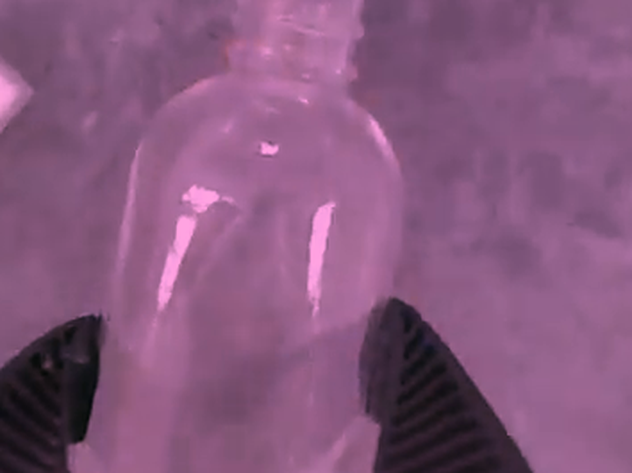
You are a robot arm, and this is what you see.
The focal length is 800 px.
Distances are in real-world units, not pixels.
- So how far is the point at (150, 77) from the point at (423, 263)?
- around 3.2 inches
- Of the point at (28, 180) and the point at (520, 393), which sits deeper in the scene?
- the point at (520, 393)
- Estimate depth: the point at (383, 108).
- around 7.6 inches
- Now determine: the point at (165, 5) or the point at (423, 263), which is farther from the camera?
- the point at (423, 263)
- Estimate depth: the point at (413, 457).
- around 4.0 inches
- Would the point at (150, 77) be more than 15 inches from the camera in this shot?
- no
